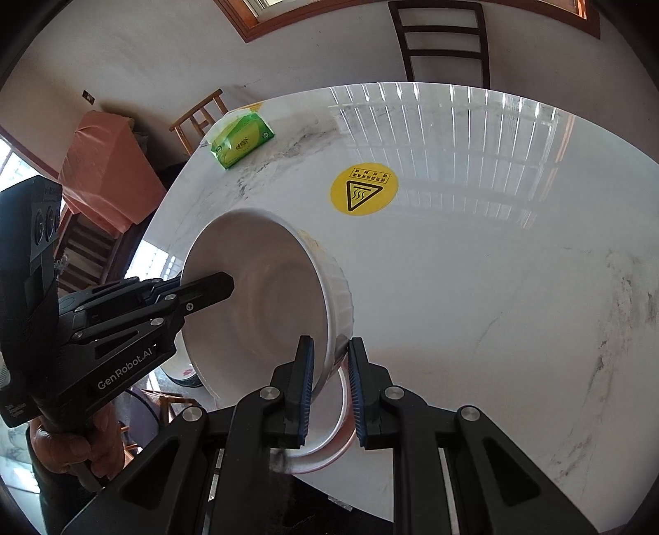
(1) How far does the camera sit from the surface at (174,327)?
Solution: 112 mm
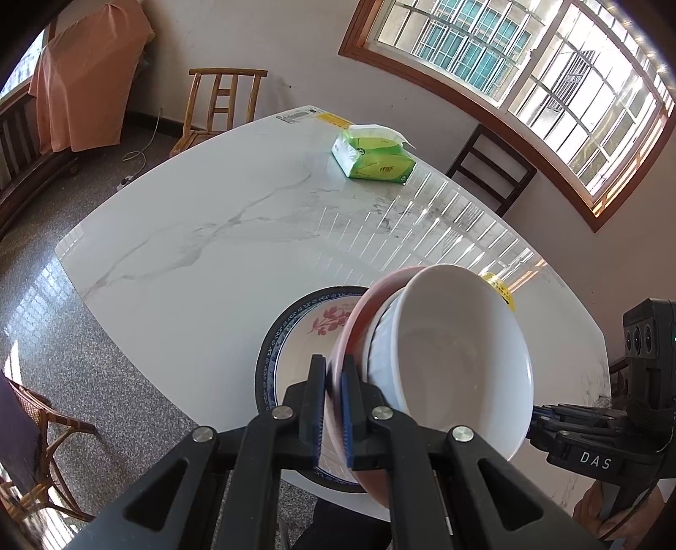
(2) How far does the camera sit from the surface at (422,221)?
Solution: 425 mm
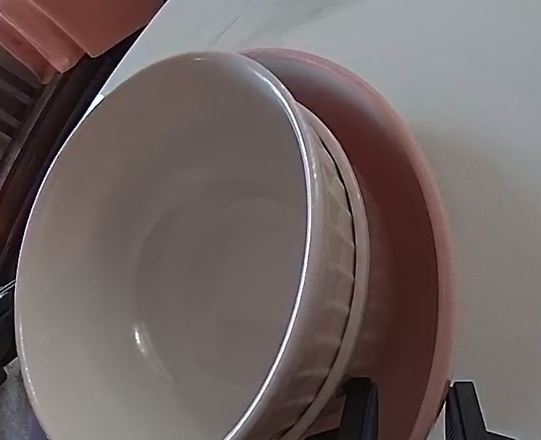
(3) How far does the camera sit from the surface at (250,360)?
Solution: 147 mm
